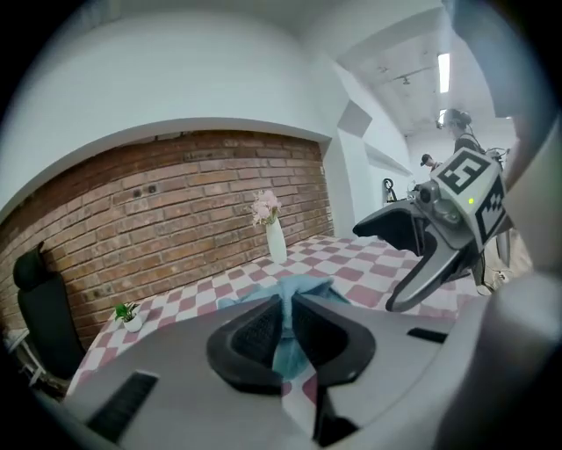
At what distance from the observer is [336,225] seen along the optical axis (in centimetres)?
100.0

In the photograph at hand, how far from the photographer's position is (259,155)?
0.68 m

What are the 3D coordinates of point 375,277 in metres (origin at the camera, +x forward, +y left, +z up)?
(0.330, -0.271, -0.146)

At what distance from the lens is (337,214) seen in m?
0.97

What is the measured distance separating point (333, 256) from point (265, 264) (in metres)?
0.30

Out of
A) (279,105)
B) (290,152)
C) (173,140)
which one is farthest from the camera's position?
(290,152)

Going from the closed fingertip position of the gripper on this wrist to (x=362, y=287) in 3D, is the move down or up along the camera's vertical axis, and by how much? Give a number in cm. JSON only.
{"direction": "down", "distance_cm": 10.9}

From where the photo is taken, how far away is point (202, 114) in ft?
1.26

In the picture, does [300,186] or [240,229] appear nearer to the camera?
[240,229]

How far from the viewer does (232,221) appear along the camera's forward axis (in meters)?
0.62

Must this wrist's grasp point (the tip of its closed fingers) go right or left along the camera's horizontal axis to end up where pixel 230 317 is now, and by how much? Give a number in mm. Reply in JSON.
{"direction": "left", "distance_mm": 39}

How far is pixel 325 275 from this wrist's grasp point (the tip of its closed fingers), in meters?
0.35

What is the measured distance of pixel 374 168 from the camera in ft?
5.03

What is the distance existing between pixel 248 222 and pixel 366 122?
3.981ft

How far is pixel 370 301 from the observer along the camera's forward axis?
0.830ft

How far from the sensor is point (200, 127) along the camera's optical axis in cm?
44.2

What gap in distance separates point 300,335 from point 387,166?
9.287ft

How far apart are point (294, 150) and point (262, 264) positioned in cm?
73.9

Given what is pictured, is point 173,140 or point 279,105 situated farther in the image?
point 279,105

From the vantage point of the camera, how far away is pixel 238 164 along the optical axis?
2.034 ft

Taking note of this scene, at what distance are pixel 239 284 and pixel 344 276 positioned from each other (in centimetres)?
37.1

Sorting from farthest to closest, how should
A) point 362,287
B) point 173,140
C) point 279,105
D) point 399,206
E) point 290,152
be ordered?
point 290,152 > point 279,105 > point 173,140 > point 362,287 > point 399,206

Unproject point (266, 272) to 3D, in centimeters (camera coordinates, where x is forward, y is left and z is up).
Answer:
(52.4, 6.8, -18.2)

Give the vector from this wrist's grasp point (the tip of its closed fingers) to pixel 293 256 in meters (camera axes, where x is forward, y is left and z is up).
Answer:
(0.520, -0.043, -0.085)

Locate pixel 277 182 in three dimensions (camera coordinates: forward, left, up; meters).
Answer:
(0.749, 0.030, 0.264)

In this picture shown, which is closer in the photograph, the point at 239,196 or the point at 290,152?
the point at 239,196

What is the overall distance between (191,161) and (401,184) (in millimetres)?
3813
